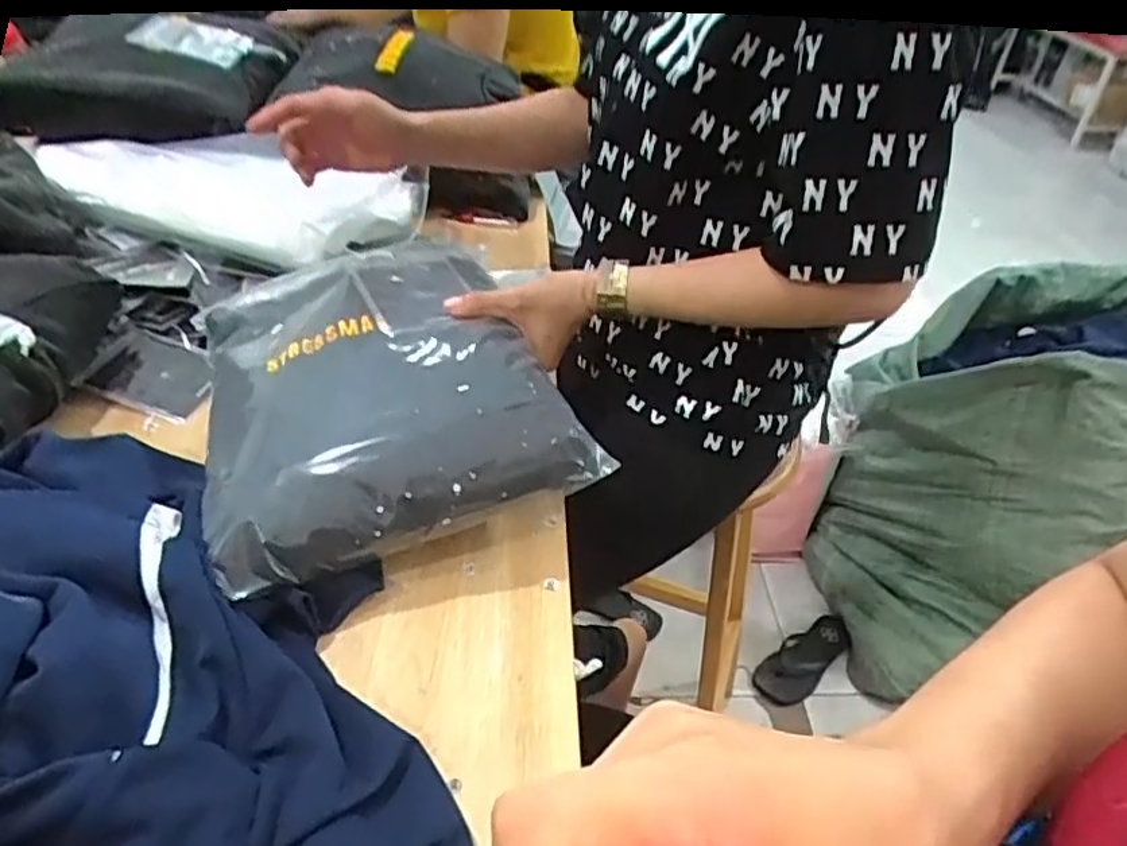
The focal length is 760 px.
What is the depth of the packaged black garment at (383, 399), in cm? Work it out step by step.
Edges: (218, 584), (609, 456)
Physical size ≈ 32.6 cm
Size in the image = √((609 - 218)² + (584 - 456)²) = 411 px
Depth = focal length × physical size / size in the image = 760 × 32.6 / 411 = 60.3 cm
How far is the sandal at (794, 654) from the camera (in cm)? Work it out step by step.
Edges: (763, 697), (843, 621)
Physical size ≈ 20.3 cm
Size in the image = √((843 - 763)² + (697 - 621)²) = 110 px
Depth = focal length × physical size / size in the image = 760 × 20.3 / 110 = 140.3 cm
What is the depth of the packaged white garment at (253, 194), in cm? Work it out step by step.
Edges: (34, 147), (414, 234)
Physical size ≈ 43.5 cm
Size in the image = √((414 - 34)² + (234 - 147)²) = 390 px
Depth = focal length × physical size / size in the image = 760 × 43.5 / 390 = 84.8 cm
